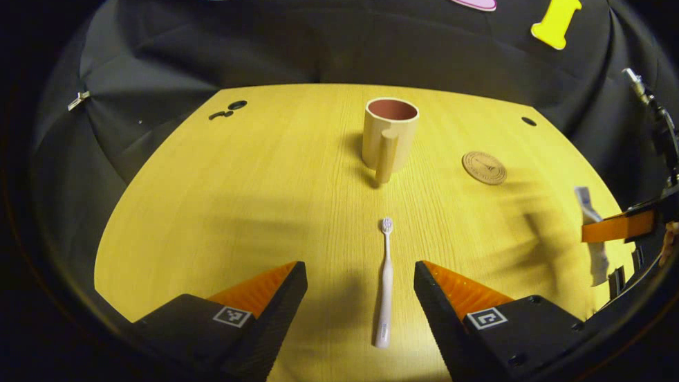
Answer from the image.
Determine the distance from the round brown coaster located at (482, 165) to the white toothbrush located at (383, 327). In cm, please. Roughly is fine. 34cm
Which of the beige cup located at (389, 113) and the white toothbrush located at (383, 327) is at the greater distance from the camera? The beige cup
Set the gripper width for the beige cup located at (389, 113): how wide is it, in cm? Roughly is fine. 7cm
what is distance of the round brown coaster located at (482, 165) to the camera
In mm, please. 369mm
